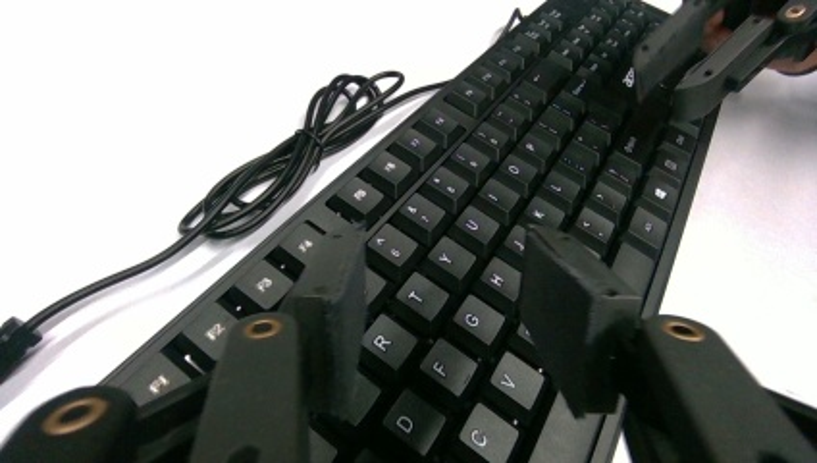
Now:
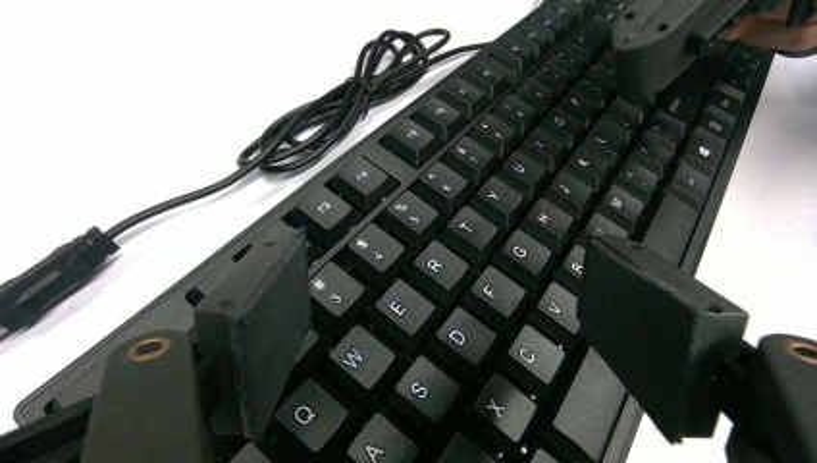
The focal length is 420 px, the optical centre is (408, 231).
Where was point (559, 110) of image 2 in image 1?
[514, 158]
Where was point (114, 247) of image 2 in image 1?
[35, 339]
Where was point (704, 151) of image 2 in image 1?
[660, 193]
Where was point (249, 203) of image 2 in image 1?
[190, 274]
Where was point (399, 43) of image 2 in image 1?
[353, 87]
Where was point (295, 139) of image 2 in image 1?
[242, 201]
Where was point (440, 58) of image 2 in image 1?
[394, 102]
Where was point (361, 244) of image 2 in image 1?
hidden
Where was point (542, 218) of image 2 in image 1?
[496, 281]
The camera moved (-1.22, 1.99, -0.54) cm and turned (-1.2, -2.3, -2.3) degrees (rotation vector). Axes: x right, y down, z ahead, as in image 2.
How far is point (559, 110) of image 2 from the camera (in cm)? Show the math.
Match in image 1: (514, 158)
Lens distortion: small
Corrected for the turn = (514, 158) rotated by (1.2, 2.3, 2.3) degrees = (536, 153)
Parallax in y = 153 - 110 = 43 px
Pixels from centre = 153 - 231 = -78 px
Depth = (focal length * move down - pixels from centre * move ahead) / parallax = (420 * 1.99 - (-78) * (-0.54)) / 43 = (835.8 - 42.12) / 43 = 793.68 / 43 = 18.5 cm
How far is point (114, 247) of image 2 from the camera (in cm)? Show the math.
Match in image 1: (35, 339)
Lens distortion: small
Corrected for the turn = (35, 339) rotated by (1.2, 2.3, 2.3) degrees = (62, 312)
Parallax in y = 312 - 247 = 65 px
Pixels from centre = 312 - 231 = 81 px
Depth = (focal length * move down - pixels from centre * move ahead) / parallax = (420 * 1.99 - 81 * (-0.54)) / 65 = (835.8 - (-43.74)) / 65 = 879.54 / 65 = 13.5 cm
